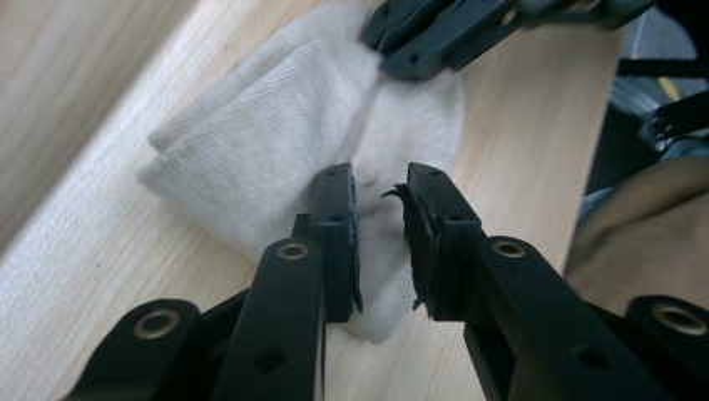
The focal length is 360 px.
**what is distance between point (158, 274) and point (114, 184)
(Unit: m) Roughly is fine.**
0.03 metres.

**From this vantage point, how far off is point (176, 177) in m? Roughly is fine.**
0.08 metres.

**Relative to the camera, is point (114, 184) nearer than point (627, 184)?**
Yep.

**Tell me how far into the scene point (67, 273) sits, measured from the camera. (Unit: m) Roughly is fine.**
0.10 metres.

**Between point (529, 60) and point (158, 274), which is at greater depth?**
Point (529, 60).

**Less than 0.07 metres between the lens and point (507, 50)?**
Nope.

